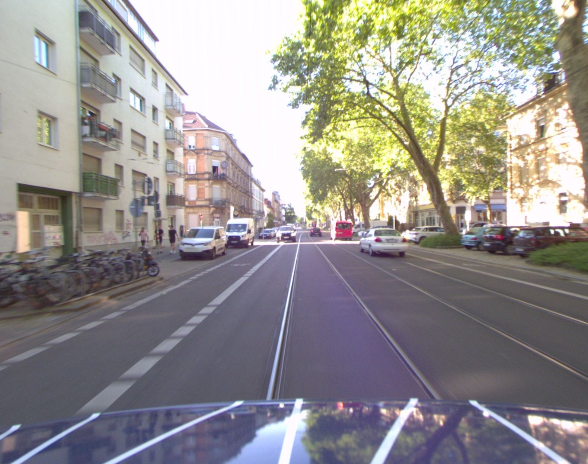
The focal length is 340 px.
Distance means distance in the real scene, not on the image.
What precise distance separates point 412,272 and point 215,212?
38.8 metres

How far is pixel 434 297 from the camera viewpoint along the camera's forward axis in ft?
25.2

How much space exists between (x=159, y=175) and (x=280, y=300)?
21.7 meters

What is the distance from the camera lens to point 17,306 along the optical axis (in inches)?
280

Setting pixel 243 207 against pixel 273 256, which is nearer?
pixel 273 256

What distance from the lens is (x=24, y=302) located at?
715 centimetres

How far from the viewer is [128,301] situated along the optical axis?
9023mm

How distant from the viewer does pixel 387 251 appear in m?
15.5

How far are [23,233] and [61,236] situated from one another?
205 cm

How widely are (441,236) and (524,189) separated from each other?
15534 mm

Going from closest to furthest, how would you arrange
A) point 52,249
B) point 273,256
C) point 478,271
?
point 478,271 → point 52,249 → point 273,256

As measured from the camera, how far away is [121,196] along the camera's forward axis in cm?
2082

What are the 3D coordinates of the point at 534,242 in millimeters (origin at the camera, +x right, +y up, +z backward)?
(9986, -426, -13872)

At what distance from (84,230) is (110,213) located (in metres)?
2.33

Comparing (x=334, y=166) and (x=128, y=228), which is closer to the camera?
(x=128, y=228)

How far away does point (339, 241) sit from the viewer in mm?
34622

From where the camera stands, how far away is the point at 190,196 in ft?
153

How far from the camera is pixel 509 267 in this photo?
13.1 metres

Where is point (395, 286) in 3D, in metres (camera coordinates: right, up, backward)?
(2.72, -1.45, -9.00)

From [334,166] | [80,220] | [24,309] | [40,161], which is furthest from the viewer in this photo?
[334,166]

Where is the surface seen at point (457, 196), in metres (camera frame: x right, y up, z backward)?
(22.75, 4.93, -46.67)

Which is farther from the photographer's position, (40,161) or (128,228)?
(128,228)

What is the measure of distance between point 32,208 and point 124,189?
677 centimetres
